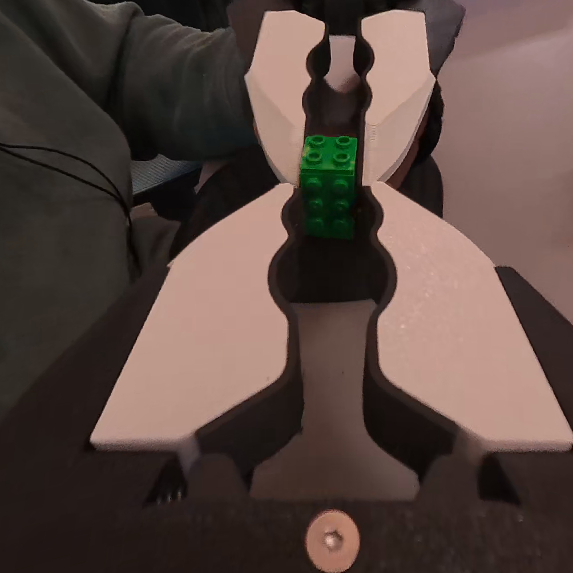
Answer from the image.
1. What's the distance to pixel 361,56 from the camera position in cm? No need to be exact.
Around 17 cm
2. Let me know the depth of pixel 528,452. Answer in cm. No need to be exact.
Around 6 cm
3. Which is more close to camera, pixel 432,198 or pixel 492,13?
Pixel 432,198
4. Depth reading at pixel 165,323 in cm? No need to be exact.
Around 9 cm
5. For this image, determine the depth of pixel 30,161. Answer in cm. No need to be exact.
Around 27 cm
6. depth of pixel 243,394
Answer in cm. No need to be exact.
Around 7 cm
